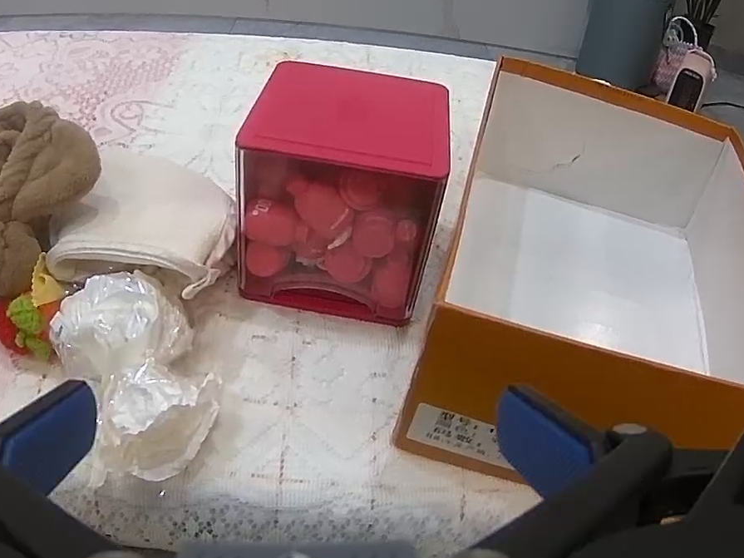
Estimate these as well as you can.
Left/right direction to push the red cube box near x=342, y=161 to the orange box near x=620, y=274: right.
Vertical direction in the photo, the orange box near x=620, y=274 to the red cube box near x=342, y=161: up.
